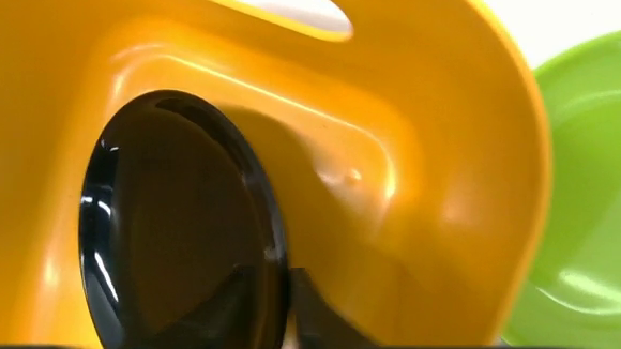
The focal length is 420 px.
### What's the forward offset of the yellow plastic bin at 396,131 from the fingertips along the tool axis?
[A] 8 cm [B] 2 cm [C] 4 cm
[A] 8 cm

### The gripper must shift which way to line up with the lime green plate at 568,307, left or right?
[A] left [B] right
[B] right

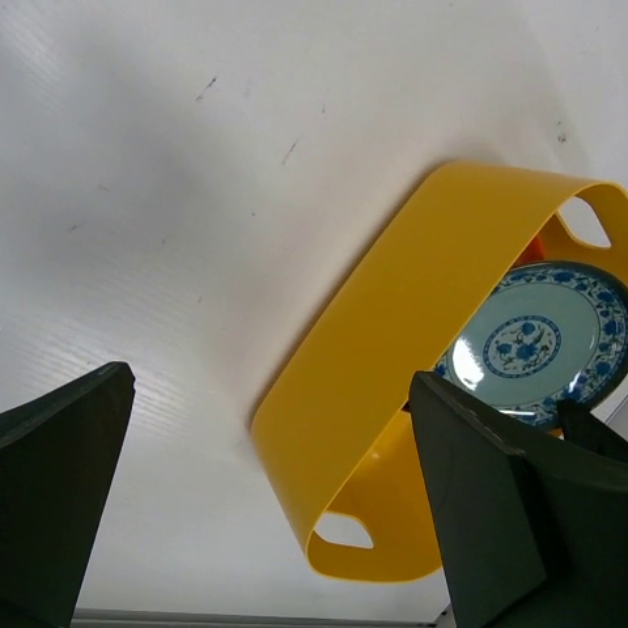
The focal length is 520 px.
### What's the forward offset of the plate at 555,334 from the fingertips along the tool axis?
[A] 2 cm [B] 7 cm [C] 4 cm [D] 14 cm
[D] 14 cm

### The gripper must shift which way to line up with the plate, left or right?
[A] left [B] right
[B] right

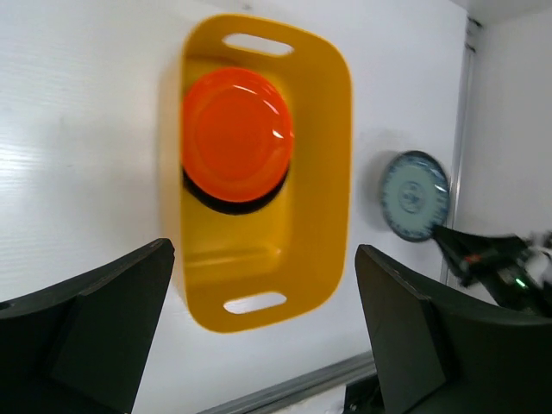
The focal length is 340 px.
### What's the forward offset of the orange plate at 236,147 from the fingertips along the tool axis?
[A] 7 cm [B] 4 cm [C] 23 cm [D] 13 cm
[C] 23 cm

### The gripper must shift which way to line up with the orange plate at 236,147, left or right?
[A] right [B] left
[B] left

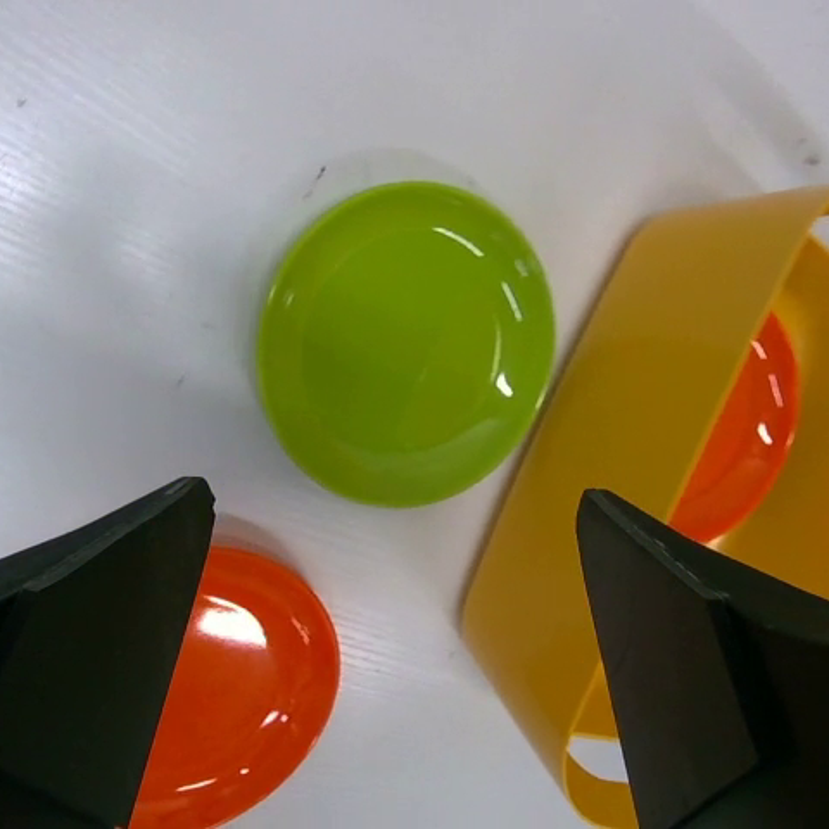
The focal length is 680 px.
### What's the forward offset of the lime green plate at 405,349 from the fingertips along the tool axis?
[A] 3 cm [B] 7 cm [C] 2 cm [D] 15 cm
[D] 15 cm

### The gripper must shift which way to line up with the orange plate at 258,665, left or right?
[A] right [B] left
[B] left

